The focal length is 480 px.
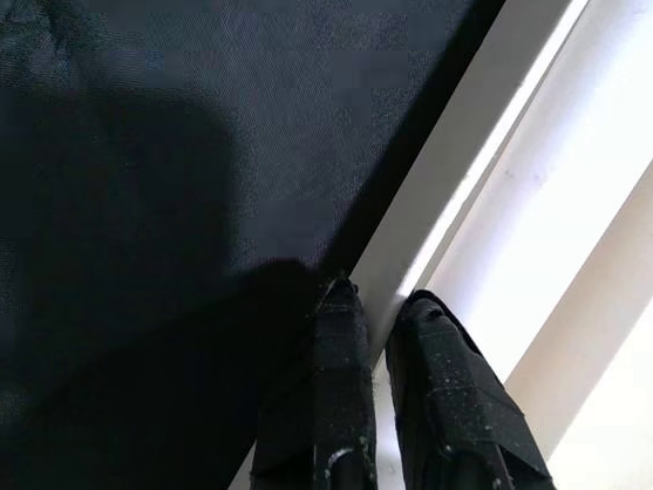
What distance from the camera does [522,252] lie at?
0.093 m

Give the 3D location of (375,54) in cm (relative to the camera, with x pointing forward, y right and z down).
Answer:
(11.3, 1.2, -4.6)

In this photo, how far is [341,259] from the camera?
117mm

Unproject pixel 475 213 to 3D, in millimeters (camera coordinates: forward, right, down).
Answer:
(97, 31, -6)

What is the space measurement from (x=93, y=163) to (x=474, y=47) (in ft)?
0.313

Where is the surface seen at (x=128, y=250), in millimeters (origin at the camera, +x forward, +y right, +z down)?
(105, -44, 1)

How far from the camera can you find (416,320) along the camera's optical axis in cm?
8.1

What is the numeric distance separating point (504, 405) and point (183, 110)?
0.282ft

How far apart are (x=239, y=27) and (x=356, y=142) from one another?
37 millimetres

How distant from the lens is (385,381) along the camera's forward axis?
0.074 m

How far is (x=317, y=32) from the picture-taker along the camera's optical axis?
0.355ft

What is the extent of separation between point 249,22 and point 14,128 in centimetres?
5.3

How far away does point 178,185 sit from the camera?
106mm

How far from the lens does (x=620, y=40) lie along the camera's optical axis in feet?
0.310

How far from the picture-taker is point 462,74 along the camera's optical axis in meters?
0.124

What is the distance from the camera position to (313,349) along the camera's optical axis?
0.075 meters

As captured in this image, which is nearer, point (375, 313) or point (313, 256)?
point (375, 313)

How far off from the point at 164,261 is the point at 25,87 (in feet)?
0.145

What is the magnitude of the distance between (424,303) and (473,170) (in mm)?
33

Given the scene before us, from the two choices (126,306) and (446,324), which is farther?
(126,306)
